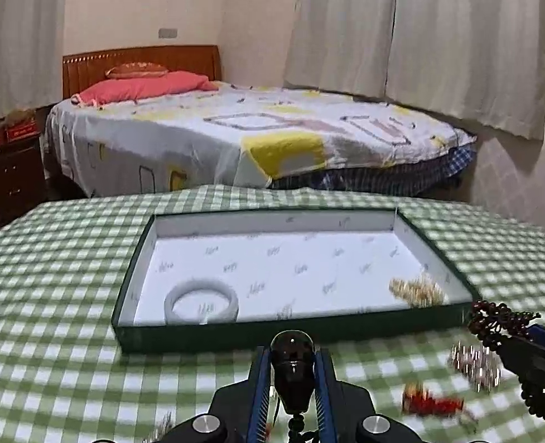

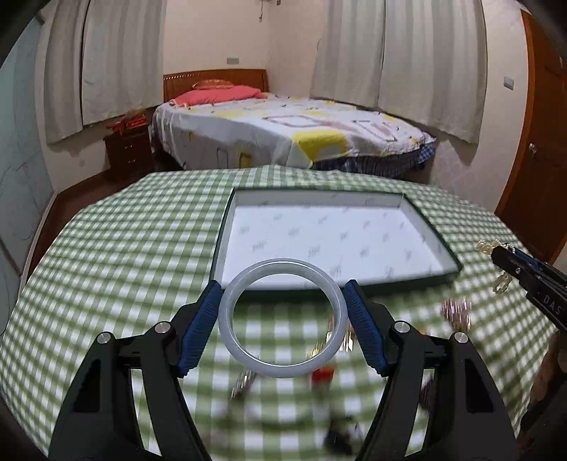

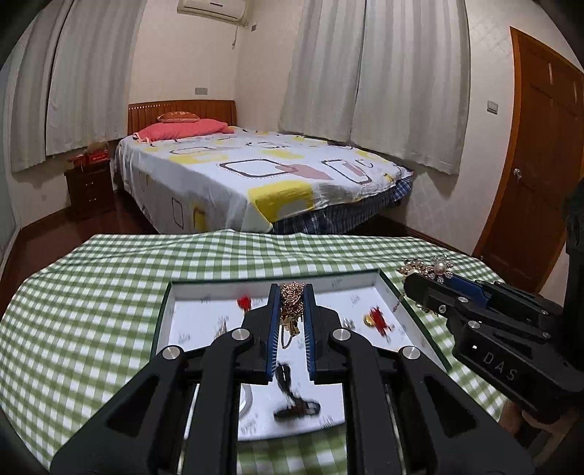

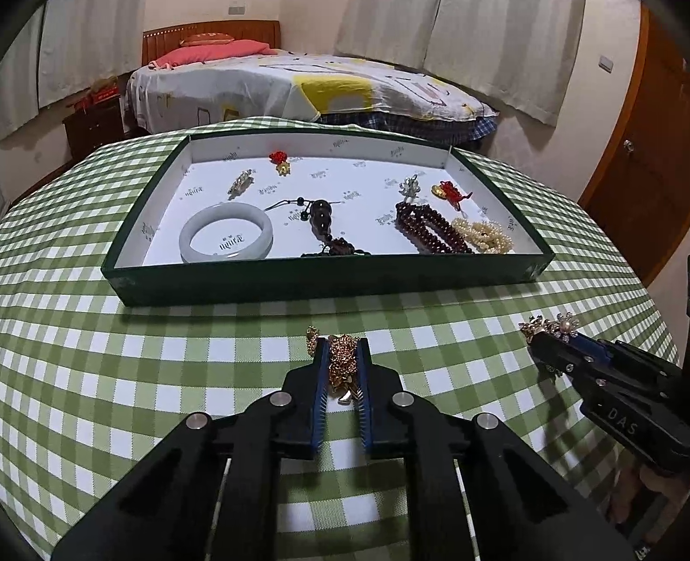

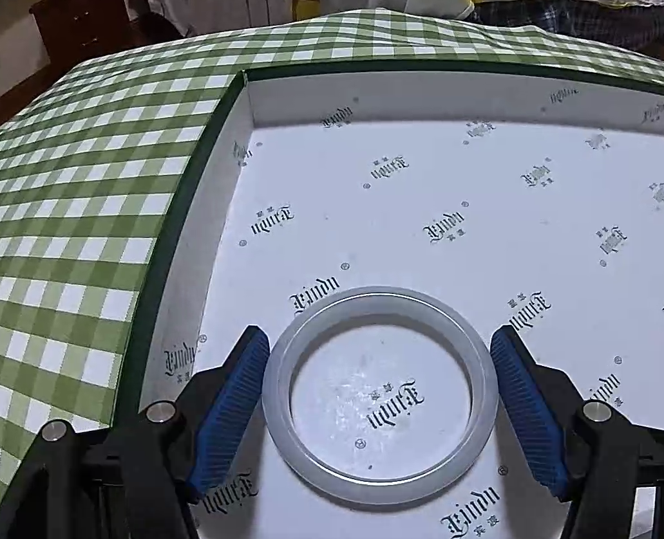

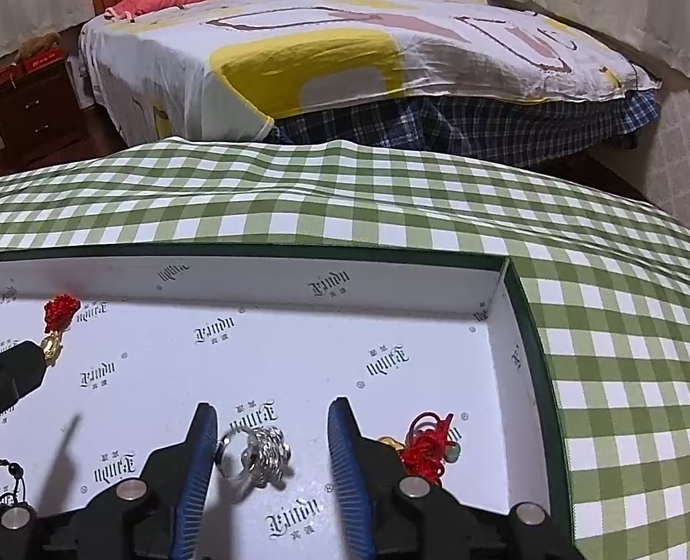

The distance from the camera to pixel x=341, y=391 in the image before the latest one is 12.2 cm.
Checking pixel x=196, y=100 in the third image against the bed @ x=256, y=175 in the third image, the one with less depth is the bed @ x=256, y=175 in the third image.
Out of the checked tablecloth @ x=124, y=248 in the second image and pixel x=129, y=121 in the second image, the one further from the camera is pixel x=129, y=121 in the second image.
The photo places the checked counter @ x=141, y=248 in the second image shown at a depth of 28.2 cm.
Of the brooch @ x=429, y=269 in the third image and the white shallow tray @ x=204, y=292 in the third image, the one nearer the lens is the brooch.
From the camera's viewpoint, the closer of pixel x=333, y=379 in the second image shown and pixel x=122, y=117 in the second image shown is pixel x=333, y=379 in the second image shown.
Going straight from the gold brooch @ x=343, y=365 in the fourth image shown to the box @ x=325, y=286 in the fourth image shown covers 4.8 cm.
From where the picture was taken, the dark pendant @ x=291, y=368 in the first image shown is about 11.1 cm away.
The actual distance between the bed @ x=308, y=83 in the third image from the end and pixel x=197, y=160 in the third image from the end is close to 30.0 cm.
